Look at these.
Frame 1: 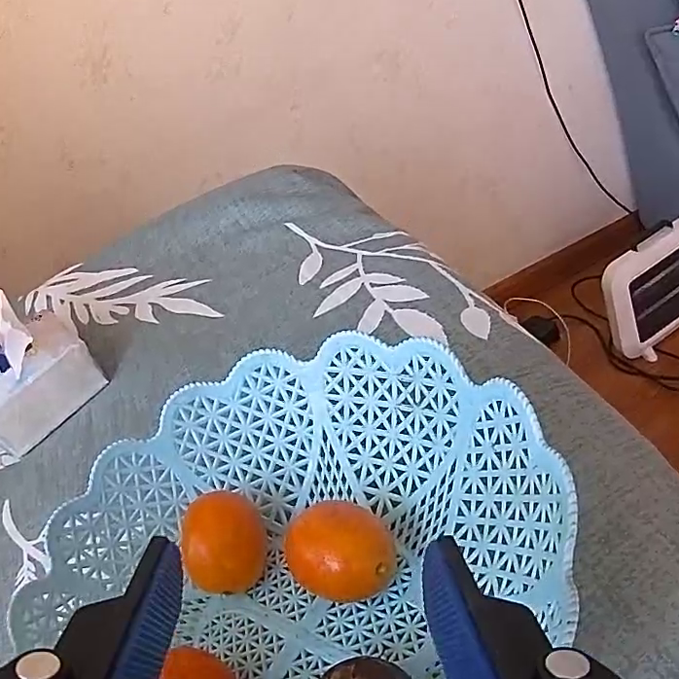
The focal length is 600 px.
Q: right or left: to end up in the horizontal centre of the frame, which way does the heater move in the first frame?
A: Left
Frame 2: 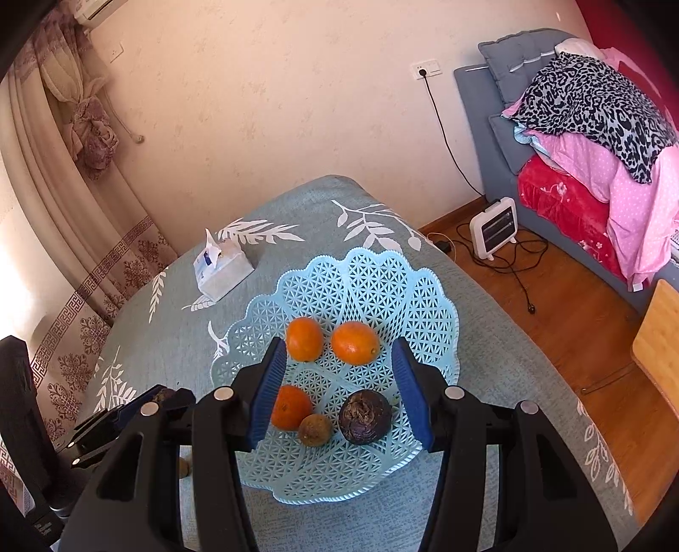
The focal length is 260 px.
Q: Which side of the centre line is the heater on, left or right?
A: Right
